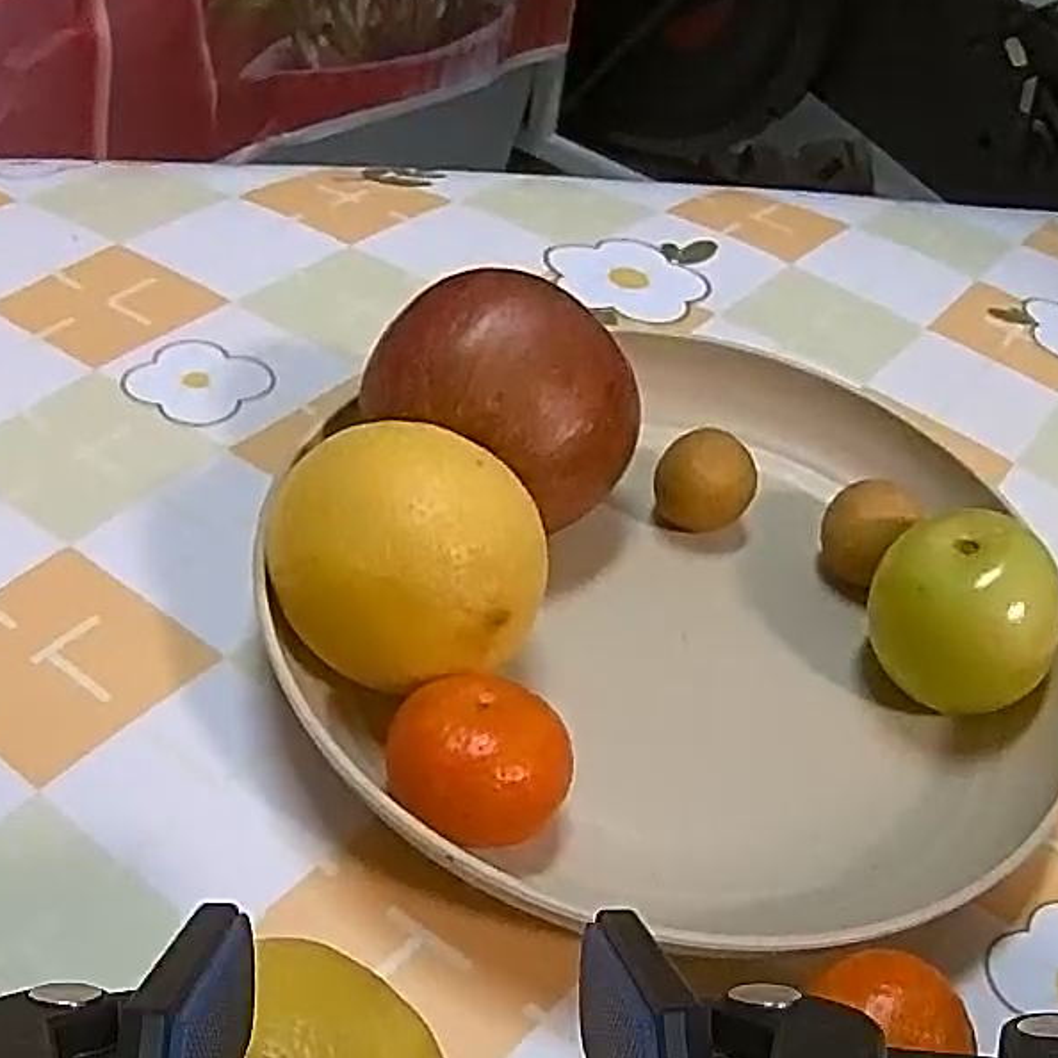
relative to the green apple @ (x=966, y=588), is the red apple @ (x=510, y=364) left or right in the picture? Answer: Left.
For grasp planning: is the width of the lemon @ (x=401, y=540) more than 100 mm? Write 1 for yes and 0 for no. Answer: 0
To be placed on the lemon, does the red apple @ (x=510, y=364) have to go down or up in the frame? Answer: Down.
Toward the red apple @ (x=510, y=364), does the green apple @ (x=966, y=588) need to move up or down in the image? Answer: Up.
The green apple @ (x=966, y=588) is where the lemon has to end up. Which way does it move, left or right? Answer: Right.
